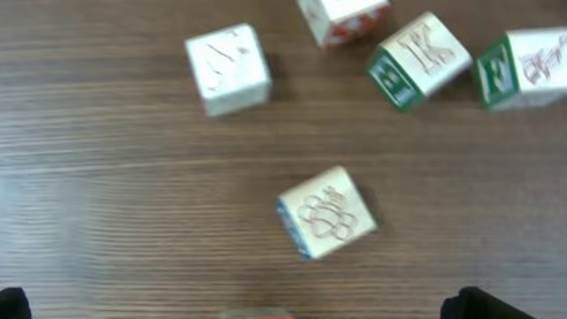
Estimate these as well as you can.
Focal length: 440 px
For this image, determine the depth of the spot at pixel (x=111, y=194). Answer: approximately 20.6 cm
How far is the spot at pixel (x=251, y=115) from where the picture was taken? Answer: approximately 22.1 cm
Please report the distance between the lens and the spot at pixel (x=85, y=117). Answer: approximately 21.2 cm
